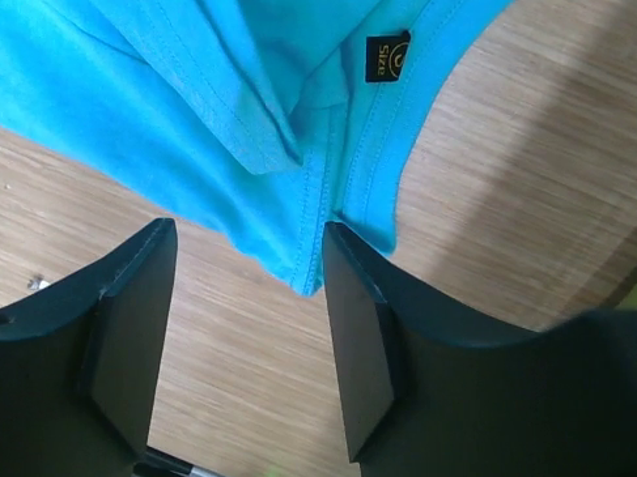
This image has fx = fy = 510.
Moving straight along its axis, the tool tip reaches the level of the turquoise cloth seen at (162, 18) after 2.9 inches.
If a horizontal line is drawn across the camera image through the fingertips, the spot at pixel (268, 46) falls above it.
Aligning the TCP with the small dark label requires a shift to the right.
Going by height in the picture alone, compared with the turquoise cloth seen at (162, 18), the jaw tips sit lower.
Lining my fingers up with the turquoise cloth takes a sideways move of 1.2 inches left.
